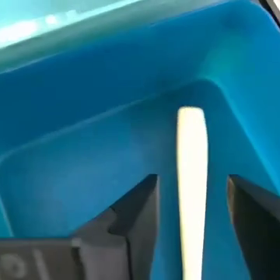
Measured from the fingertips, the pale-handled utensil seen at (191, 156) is 37 mm away.
